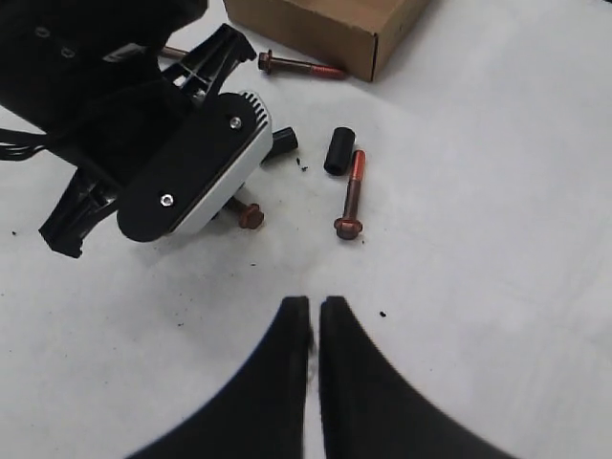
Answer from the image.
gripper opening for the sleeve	1.9 cm
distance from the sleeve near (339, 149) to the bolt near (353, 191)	3.5 cm
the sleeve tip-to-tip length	3.9 cm
